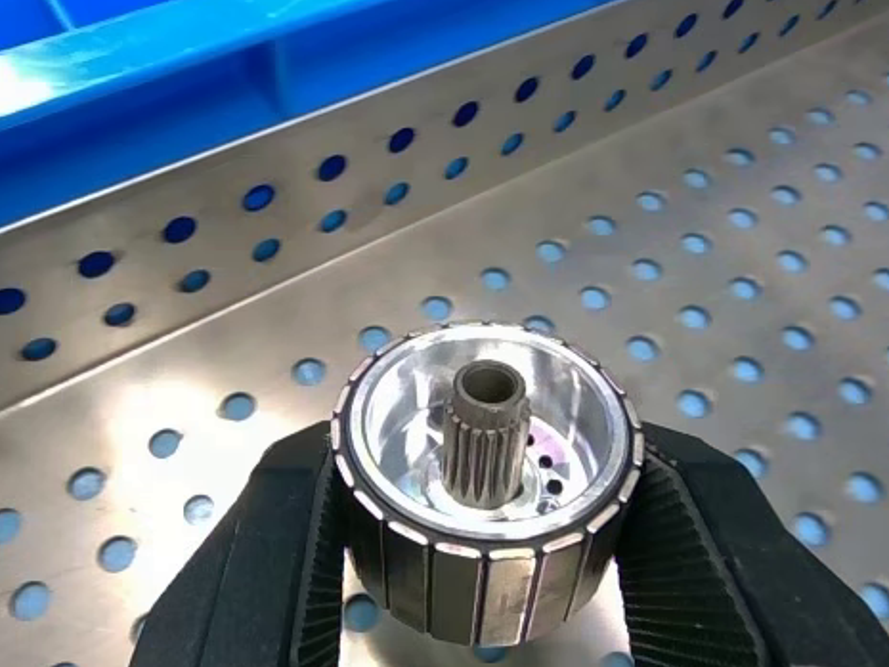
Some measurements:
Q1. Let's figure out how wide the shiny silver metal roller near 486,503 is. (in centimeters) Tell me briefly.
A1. The shiny silver metal roller near 486,503 is approximately 3.1 cm in width.

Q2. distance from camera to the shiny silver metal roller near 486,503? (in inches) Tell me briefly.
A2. The shiny silver metal roller near 486,503 lies at roughly 3.4 in from the camera.

